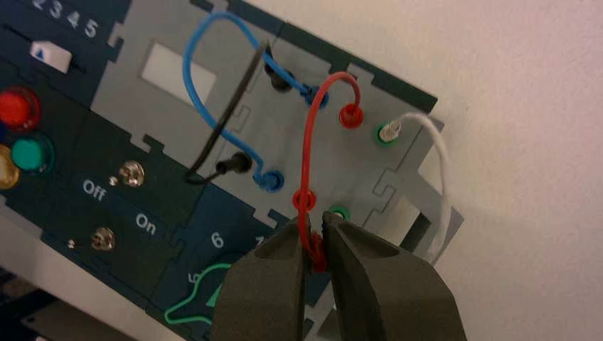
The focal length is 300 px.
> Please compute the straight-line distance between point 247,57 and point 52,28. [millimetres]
Approximately 145 mm.
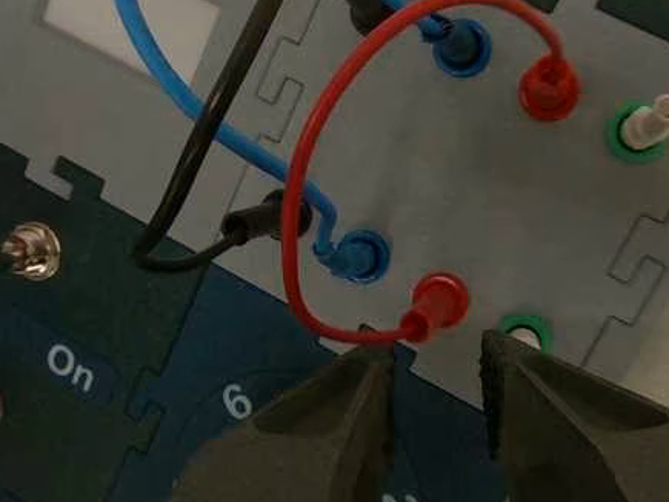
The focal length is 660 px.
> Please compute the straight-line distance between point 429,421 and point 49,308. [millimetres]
Approximately 117 mm.
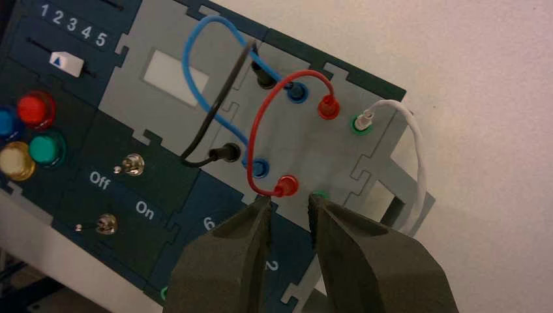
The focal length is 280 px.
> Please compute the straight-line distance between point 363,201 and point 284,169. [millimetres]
Approximately 56 mm.
